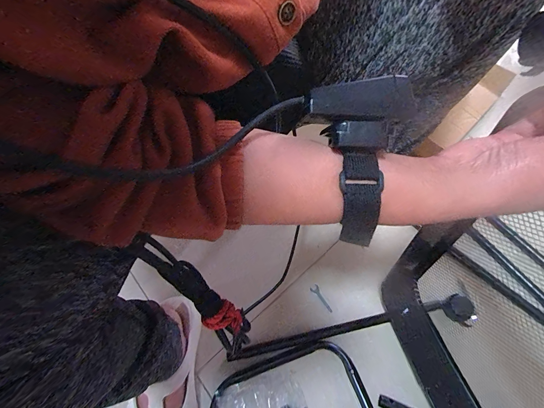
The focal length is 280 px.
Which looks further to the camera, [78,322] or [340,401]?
[340,401]

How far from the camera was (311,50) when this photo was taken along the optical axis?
0.320 meters

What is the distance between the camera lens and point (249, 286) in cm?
50.0

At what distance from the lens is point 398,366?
440 mm

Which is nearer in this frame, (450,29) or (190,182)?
(190,182)

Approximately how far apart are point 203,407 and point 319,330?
207 millimetres

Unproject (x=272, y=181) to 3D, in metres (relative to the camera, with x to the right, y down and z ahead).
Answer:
(0.000, -0.014, 0.180)

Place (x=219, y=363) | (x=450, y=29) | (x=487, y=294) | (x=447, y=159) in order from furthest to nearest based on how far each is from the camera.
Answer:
(x=487, y=294) → (x=219, y=363) → (x=450, y=29) → (x=447, y=159)

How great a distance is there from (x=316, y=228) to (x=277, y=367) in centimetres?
26.1

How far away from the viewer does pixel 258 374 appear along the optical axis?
1.391 feet

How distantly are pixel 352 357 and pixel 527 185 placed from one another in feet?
1.225

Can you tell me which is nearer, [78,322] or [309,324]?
[78,322]

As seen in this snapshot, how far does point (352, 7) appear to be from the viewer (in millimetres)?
290

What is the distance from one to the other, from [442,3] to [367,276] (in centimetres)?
41.5

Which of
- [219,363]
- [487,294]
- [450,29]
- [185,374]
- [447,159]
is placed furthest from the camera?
[487,294]

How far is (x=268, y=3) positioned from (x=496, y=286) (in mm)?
579

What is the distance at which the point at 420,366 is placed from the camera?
0.422m

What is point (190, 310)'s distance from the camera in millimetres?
457

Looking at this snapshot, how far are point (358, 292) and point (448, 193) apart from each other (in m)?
0.372

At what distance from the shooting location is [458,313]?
0.467 m

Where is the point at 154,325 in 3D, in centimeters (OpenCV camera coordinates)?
(-13.2, 13.7, 31.9)

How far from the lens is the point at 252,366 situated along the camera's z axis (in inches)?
16.98

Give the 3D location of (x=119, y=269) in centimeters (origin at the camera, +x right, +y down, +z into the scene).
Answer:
(-10.0, 4.3, 18.6)
